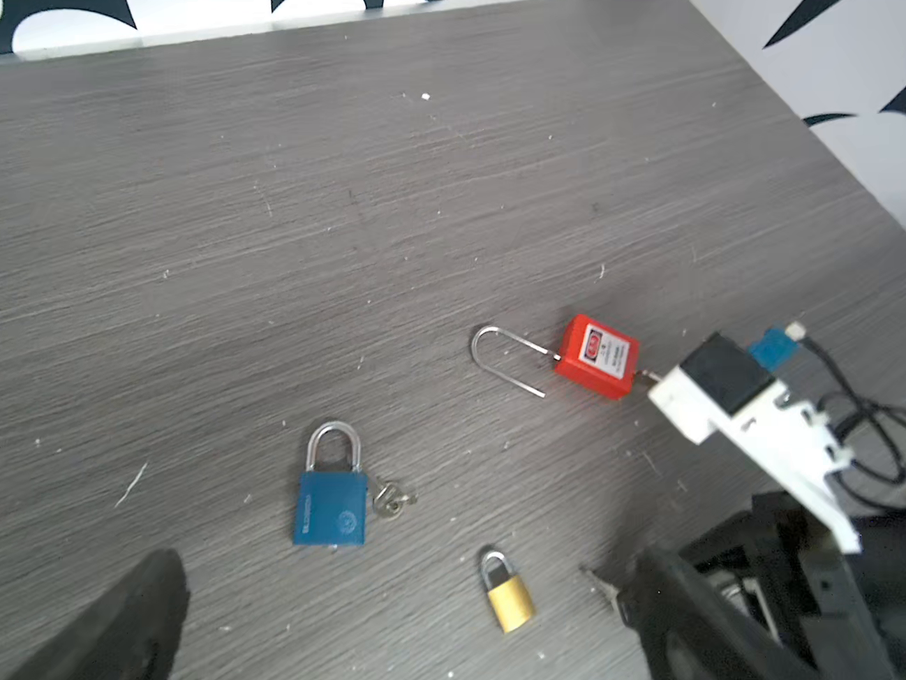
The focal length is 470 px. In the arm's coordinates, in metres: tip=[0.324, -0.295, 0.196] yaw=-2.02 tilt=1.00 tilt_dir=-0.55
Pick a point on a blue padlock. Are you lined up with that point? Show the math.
Blue padlock: pixel (332, 506)
Spot straight below the gripper: (349, 597)
Offset right in the picture ~ -0.011 m
Offset up in the picture ~ 0.040 m
Picture right, in the arm's axes = (cos(yaw), sin(yaw)) = (cos(-2.02), sin(-2.02)) = (-0.434, -0.901)
Picture up, in the arm's axes = (-sin(yaw), cos(yaw)) = (0.901, -0.434)
Move = offset right * picture right + offset up * picture up = -0.011 * (-0.434, -0.901) + 0.040 * (0.901, -0.434) = (0.041, -0.007) m
Target = tip + move = (0.324, -0.295) + (0.041, -0.007) = (0.365, -0.302) m
Distance to move = sqrt(0.041**2 + (-0.007)**2) = 0.042 m
Lined up (within 0.02 m)? 0.042 >= 0.02, so no
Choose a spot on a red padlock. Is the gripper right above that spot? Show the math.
Red padlock: pixel (595, 356)
Spot straight below the gripper: (349, 597)
Offset right in the picture ~ 0.156 m
Offset up in the picture ~ 0.128 m
Picture right, in the arm's axes = (cos(yaw), sin(yaw)) = (cos(-2.02), sin(-2.02)) = (-0.434, -0.901)
Picture up, in the arm's axes = (-sin(yaw), cos(yaw)) = (0.901, -0.434)
Move = offset right * picture right + offset up * picture up = 0.156 * (-0.434, -0.901) + 0.128 * (0.901, -0.434) = (0.048, -0.196) m
Target = tip + move = (0.324, -0.295) + (0.048, -0.196) = (0.372, -0.491) m
Distance to move = sqrt(0.048**2 + (-0.196)**2) = 0.202 m
Lined up (within 0.02 m)? 0.202 >= 0.02, so no
